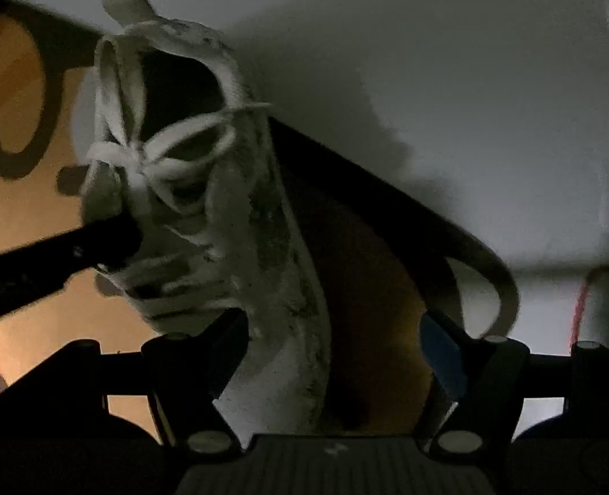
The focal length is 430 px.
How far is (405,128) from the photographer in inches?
10.64

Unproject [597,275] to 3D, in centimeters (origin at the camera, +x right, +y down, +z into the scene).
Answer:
(21.9, 2.5, 26.5)

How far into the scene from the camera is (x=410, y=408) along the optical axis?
309 mm

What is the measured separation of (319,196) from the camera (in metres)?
0.287

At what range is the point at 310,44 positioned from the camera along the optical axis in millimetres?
270

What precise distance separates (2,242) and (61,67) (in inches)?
6.72

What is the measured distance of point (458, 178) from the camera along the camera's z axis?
10.68 inches

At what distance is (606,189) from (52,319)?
465 millimetres

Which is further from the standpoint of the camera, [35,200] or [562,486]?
[35,200]

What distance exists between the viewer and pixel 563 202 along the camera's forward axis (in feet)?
0.850

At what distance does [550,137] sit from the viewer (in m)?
0.254

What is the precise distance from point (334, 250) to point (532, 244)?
0.464 ft

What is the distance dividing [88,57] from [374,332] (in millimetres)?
317

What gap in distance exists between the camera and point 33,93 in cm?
30.8

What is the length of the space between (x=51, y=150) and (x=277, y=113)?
20.1 cm

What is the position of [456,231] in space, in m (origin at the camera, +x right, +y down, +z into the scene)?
(0.104, -0.010, 0.278)

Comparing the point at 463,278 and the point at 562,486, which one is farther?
the point at 463,278

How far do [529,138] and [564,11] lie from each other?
107mm

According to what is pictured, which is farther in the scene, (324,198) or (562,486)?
(324,198)

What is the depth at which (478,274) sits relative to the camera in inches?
11.06

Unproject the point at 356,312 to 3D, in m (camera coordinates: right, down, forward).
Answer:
(0.036, 0.046, 0.299)
